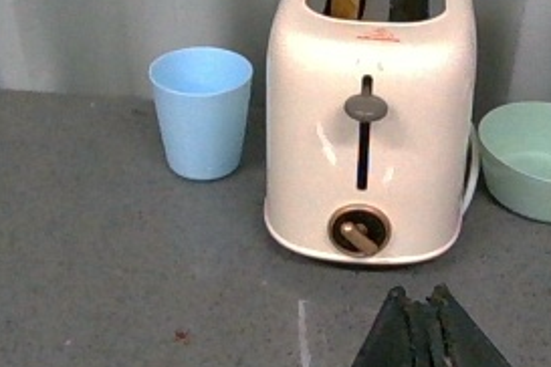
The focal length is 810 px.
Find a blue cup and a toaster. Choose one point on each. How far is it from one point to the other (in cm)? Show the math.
Blue cup: pixel (188, 99), depth ≈ 59.3 cm
Toaster: pixel (372, 160), depth ≈ 48.9 cm
Offset across the image ≈ 13.7 cm
Depth offset = 59.3 − 48.9 = 10.4 cm
Total distance = √(offset across the image² + depth offset²) = √(13.7² + 10.4²) = 17.2 cm
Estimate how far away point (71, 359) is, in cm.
47.3
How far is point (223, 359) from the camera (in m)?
0.478
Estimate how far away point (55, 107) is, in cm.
74.8
